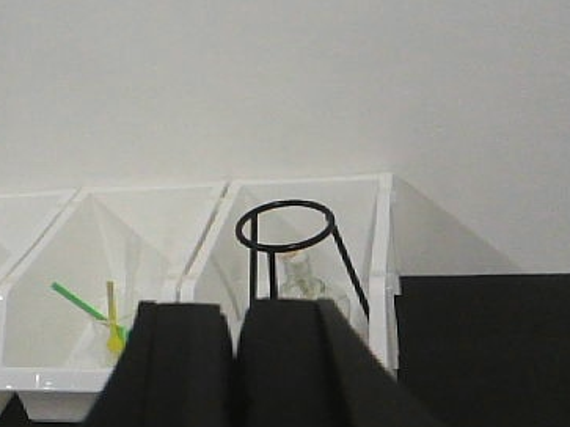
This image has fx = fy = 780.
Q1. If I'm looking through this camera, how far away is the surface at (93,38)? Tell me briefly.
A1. Close to 0.710 m.

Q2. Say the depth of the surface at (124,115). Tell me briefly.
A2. Approximately 0.743 m.

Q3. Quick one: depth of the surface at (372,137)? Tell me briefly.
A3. Roughly 0.716 m.

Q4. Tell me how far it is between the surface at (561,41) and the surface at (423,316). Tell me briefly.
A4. 0.263 m

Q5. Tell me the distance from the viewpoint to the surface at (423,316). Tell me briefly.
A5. Around 0.715 m.

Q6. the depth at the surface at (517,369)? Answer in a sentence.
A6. It's 0.642 m away.

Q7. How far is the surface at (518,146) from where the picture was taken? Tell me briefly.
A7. 0.700 m, roughly.

